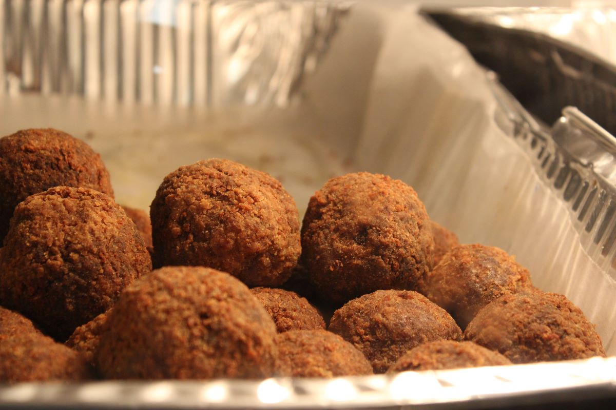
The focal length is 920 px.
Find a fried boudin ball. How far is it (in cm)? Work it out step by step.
Location: (187, 329)
Endpoints: (103, 332), (274, 326)
Size in pixels = √((274 - 103)² + (332 - 326)²) = 171 px
Real size ≈ 4.5 cm
Depth = focal length · real size / size in pixels = 920 · 4.5 / 171 = 24.2 cm
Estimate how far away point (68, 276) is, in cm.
28.1
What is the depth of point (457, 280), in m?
0.319
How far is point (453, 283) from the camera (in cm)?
32.0
